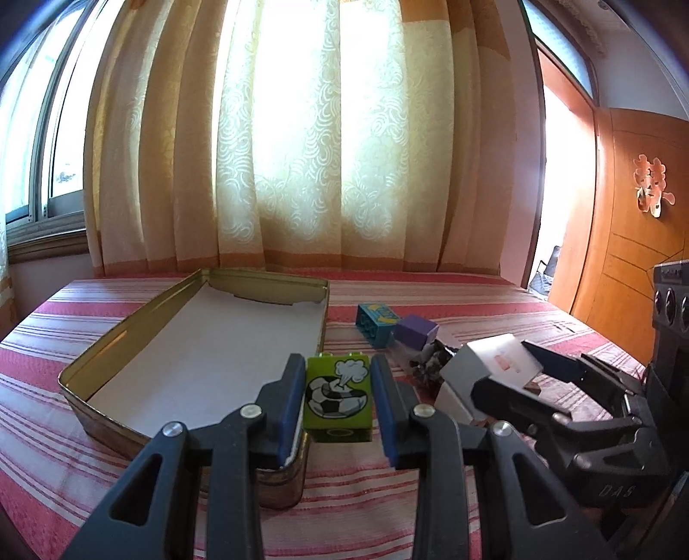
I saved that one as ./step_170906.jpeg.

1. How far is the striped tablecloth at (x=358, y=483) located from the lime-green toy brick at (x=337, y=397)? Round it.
approximately 3 inches
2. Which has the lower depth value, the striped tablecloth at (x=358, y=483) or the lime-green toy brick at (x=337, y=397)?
the lime-green toy brick
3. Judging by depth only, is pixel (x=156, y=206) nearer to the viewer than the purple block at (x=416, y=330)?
no
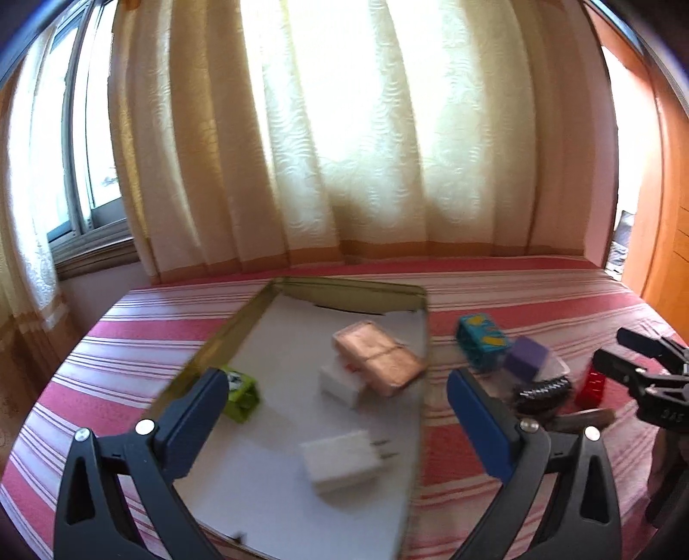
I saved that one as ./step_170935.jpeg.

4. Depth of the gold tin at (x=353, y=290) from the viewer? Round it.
approximately 13 inches
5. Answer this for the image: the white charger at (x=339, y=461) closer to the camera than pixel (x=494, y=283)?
yes
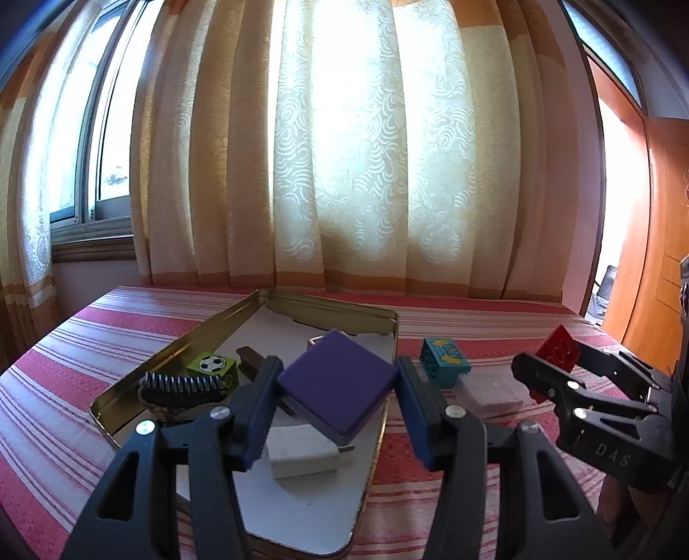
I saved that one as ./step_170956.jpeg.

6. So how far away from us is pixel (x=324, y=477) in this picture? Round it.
approximately 6 inches
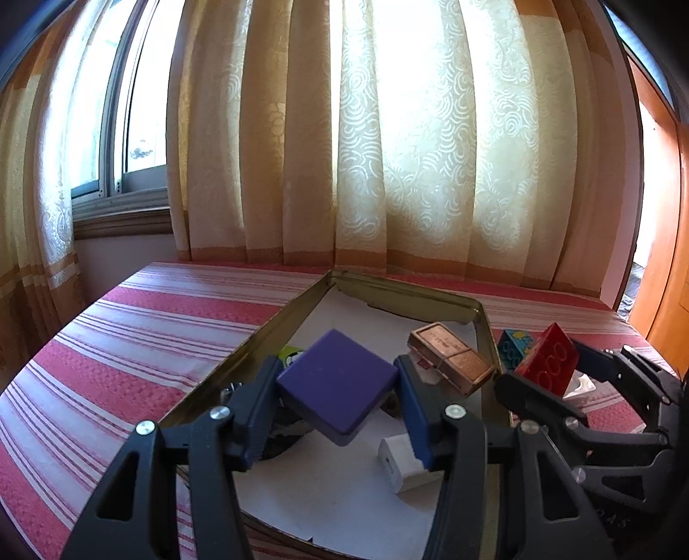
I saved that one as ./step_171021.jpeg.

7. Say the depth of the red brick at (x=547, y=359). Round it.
approximately 4 inches
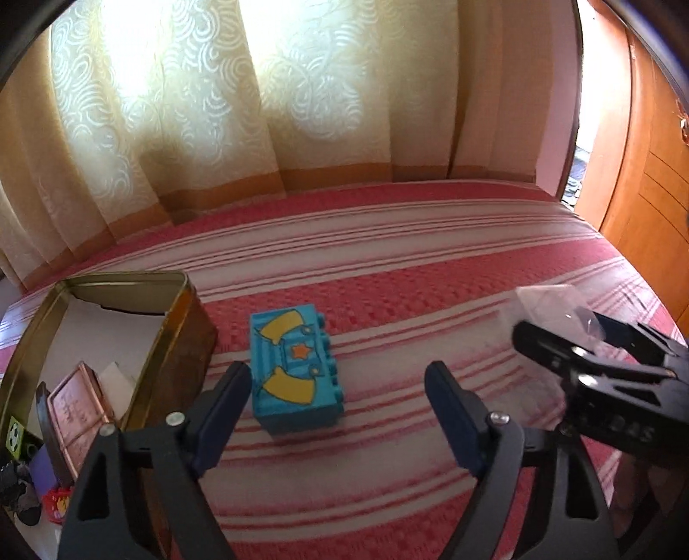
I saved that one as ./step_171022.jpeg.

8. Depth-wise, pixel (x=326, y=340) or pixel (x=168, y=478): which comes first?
pixel (x=168, y=478)
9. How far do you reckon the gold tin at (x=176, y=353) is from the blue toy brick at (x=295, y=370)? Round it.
approximately 3 inches
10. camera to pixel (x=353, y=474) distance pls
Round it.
approximately 4 inches
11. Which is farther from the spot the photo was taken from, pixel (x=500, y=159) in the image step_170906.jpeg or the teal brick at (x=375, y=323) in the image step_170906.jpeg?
pixel (x=500, y=159) in the image step_170906.jpeg
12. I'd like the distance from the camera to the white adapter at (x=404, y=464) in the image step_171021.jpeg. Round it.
approximately 5 inches
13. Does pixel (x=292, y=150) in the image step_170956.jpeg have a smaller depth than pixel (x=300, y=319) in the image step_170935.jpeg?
no
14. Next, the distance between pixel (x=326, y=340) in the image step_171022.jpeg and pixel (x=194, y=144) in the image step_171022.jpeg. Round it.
approximately 11 inches
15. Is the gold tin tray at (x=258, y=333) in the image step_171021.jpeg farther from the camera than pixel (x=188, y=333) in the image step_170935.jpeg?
no
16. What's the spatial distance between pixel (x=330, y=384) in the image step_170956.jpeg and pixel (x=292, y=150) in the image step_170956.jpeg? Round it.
approximately 16 inches
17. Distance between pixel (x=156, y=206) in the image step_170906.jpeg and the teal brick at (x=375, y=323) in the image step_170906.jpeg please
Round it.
approximately 18 inches
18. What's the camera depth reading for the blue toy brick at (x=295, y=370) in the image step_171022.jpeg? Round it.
approximately 5 inches
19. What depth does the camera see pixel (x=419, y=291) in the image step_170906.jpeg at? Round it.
approximately 20 inches
